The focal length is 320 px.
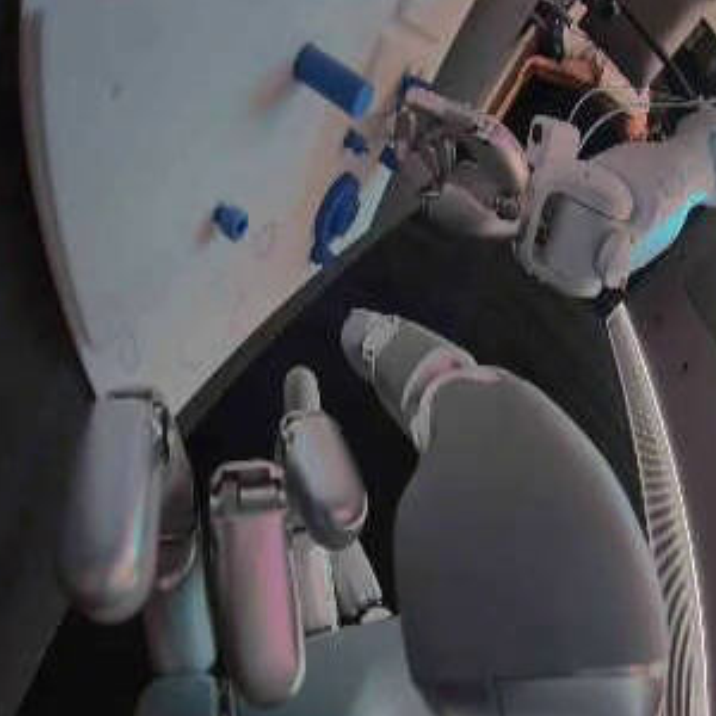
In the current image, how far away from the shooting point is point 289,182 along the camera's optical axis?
0.217 meters

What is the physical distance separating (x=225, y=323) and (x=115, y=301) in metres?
0.124

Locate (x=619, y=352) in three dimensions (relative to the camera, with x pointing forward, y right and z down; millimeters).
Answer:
(1987, 1999, -127)

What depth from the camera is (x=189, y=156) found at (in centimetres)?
11.9

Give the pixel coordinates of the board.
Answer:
(161, 5)

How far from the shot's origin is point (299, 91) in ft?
0.512

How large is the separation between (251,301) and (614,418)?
82.46 inches

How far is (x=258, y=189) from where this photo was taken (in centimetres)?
18.5

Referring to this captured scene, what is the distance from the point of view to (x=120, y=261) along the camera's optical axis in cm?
11.2

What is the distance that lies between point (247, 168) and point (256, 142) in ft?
0.041

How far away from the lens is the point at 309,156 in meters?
0.218

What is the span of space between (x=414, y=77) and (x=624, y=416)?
2.206m

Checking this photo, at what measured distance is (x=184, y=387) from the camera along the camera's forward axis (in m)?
0.230

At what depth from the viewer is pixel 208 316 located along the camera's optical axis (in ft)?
0.698

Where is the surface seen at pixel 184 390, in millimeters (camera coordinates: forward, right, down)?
(233, -135, 16)
